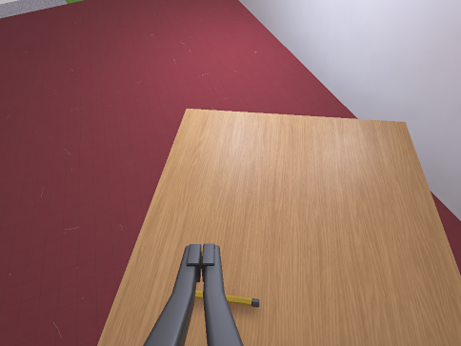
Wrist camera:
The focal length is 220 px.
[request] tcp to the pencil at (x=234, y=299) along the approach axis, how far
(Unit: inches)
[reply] 4.0 inches.
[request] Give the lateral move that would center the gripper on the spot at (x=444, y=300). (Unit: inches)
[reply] Right: 11.4 inches.
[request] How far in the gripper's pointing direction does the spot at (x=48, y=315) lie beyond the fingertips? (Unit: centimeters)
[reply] 10.3 centimeters.
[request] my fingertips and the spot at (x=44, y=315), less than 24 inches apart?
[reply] Yep.
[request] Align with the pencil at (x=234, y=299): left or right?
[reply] Right.
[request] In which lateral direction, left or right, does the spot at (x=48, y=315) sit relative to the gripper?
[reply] Left.
